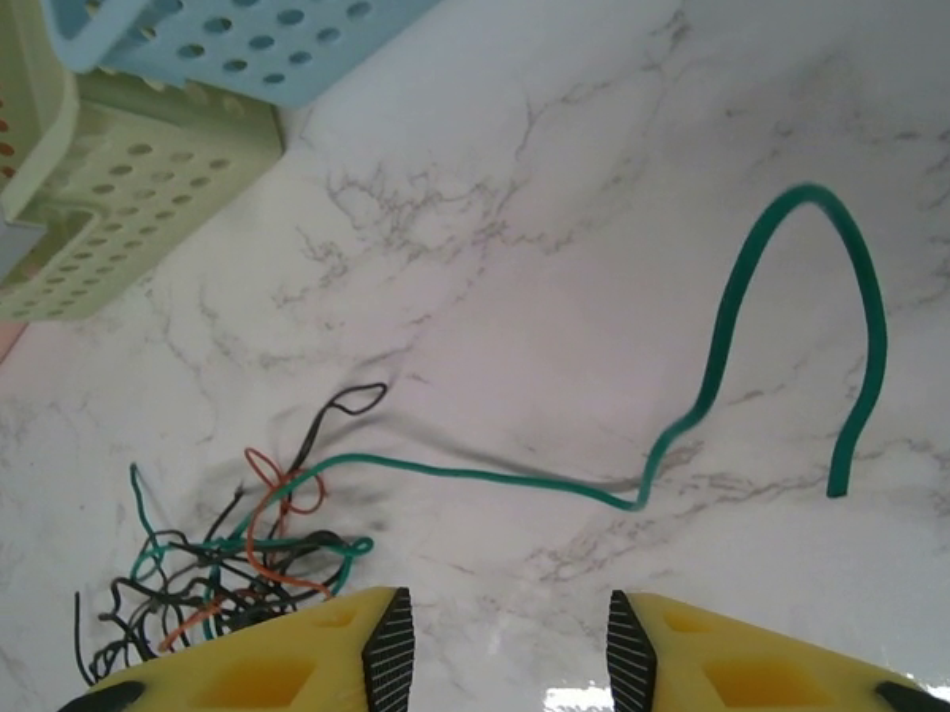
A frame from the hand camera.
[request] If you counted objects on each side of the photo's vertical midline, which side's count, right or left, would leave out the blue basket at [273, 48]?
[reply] right
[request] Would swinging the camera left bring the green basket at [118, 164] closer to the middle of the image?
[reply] yes
